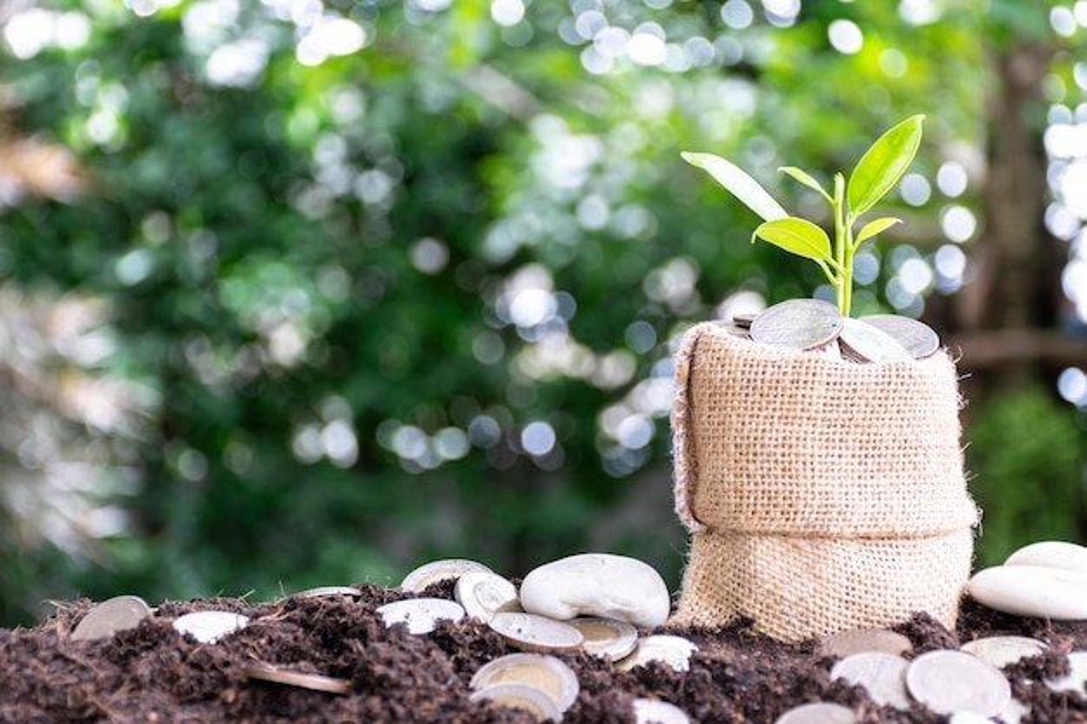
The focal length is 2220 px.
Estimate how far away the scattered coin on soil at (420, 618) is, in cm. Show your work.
Edge pixels: (380, 618), (465, 612)
True size ≈ 2.2 cm
Size in pixels = √((465 − 380)² + (618 − 612)²) = 85 px
Depth = focal length × true size ÷ size in pixels = 2220 × 2.2 ÷ 85 = 57.5 cm
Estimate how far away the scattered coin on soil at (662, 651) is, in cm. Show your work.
Edge pixels: (616, 664), (690, 665)
True size ≈ 1.9 cm
Size in pixels = √((690 − 616)² + (665 − 664)²) = 74 px
Depth = focal length × true size ÷ size in pixels = 2220 × 1.9 ÷ 74 = 57.0 cm
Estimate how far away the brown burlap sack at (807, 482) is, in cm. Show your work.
Edge pixels: (811, 350), (809, 640)
True size ≈ 7.9 cm
Size in pixels = √((811 − 809)² + (640 − 350)²) = 290 px
Depth = focal length × true size ÷ size in pixels = 2220 × 7.9 ÷ 290 = 60.5 cm
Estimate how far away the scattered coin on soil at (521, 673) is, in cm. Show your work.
Edge pixels: (478, 669), (578, 694)
True size ≈ 2.5 cm
Size in pixels = √((578 − 478)² + (694 − 669)²) = 103 px
Depth = focal length × true size ÷ size in pixels = 2220 × 2.5 ÷ 103 = 53.9 cm
